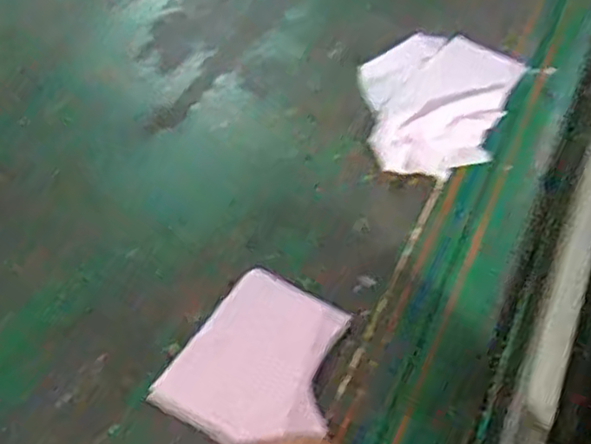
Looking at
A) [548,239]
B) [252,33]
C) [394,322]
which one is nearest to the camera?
[394,322]

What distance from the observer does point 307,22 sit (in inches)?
38.25

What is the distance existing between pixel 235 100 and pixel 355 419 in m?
0.412

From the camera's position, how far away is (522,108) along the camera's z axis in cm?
88.0

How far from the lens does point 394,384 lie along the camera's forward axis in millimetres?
659

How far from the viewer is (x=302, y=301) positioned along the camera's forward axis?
66.3 cm

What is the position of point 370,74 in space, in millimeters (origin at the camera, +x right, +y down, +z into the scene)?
(98, -195, 904)

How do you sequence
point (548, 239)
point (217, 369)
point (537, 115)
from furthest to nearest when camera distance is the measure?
point (537, 115), point (548, 239), point (217, 369)

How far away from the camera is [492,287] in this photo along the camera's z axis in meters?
0.760

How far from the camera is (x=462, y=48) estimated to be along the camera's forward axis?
0.909 metres

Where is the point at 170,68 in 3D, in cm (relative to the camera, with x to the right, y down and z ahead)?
(-16.2, -20.1, 92.0)

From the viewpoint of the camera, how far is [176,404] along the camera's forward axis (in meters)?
0.604

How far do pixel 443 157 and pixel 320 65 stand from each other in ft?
0.684

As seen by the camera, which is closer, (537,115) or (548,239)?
(548,239)

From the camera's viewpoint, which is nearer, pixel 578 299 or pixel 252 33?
pixel 578 299

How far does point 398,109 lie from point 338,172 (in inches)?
4.71

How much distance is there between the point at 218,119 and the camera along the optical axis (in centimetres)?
85.0

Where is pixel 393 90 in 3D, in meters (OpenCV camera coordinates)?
(0.125, -0.167, 0.870)

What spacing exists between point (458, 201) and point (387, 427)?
0.277 m

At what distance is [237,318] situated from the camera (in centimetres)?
65.0

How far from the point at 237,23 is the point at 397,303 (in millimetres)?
500

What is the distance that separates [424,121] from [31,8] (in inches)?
20.90

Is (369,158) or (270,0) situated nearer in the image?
(369,158)
